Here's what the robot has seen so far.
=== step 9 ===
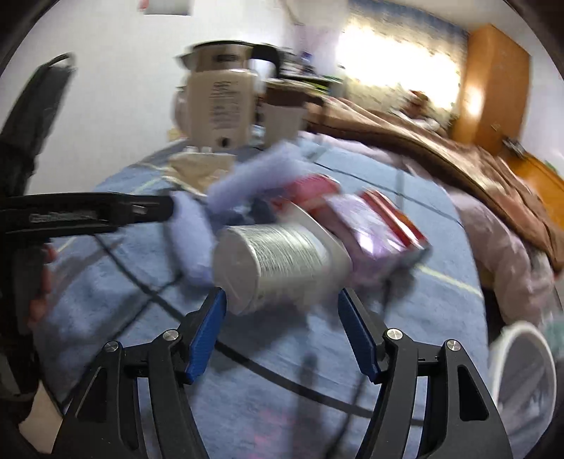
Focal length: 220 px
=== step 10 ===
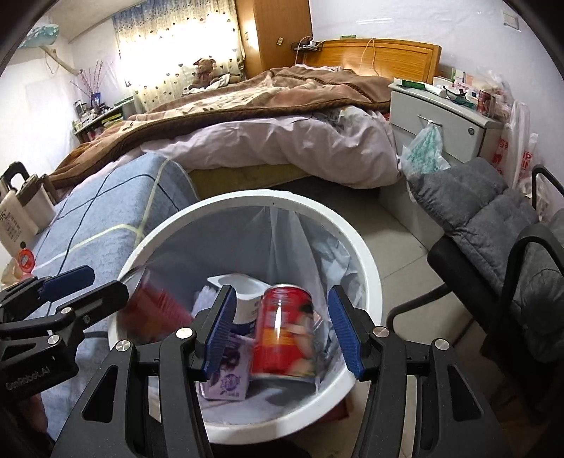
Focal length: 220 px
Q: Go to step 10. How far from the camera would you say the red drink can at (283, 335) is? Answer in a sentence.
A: It's roughly 6.0 inches from the lens.
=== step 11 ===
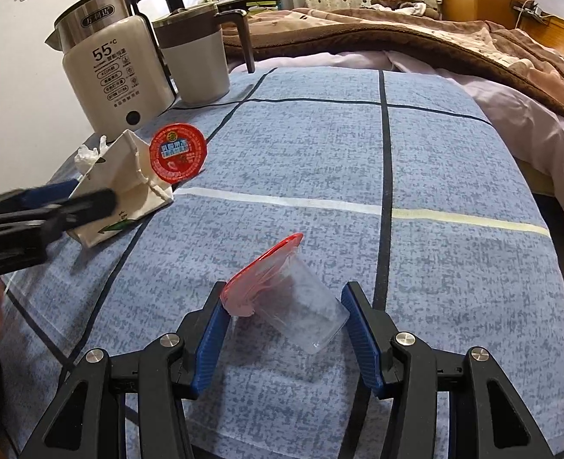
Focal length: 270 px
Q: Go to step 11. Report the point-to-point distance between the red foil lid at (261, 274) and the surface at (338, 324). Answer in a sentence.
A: They're about 1.5 inches apart.
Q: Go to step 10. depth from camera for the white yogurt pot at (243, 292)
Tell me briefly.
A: Maybe 9.0 inches.
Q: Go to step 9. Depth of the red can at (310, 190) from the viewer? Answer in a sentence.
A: The depth is 7.4 inches.
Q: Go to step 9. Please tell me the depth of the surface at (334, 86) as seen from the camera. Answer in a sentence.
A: That's 76.6 inches.
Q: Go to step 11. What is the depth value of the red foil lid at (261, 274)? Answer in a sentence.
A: I'd say 3.7 inches.
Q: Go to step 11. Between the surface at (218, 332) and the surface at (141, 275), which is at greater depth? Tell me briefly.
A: The surface at (141, 275), I'd say.
